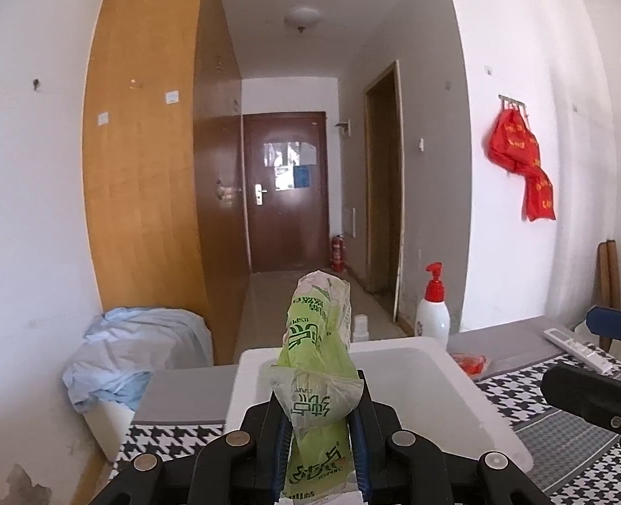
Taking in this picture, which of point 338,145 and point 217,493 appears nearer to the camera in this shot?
point 217,493

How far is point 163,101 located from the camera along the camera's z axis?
1148 millimetres

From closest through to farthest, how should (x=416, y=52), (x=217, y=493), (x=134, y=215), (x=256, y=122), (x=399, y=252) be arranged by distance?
1. (x=217, y=493)
2. (x=134, y=215)
3. (x=416, y=52)
4. (x=399, y=252)
5. (x=256, y=122)

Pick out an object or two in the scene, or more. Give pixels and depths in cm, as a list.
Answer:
- green tissue pack [317, 352]: 9.0 cm
- white foam box [467, 392]: 18.0 cm

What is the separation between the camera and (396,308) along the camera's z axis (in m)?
2.280

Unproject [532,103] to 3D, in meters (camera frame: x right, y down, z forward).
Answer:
(1.214, -0.904, 1.247)

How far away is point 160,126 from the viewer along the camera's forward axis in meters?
1.172

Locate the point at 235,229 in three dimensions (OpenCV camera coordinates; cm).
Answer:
(-64.6, -20.5, 259.8)

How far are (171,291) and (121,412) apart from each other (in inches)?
24.02

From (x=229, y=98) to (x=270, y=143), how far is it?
1299 millimetres

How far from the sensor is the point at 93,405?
0.823 meters

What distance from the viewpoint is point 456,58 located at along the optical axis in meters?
1.228

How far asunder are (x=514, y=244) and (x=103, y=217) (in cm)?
206.4

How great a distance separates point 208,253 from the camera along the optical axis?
146.6 cm

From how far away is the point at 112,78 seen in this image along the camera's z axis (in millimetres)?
1072

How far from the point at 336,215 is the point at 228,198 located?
188.2cm

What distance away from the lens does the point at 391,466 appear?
6.3 cm

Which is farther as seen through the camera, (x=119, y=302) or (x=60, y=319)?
(x=119, y=302)
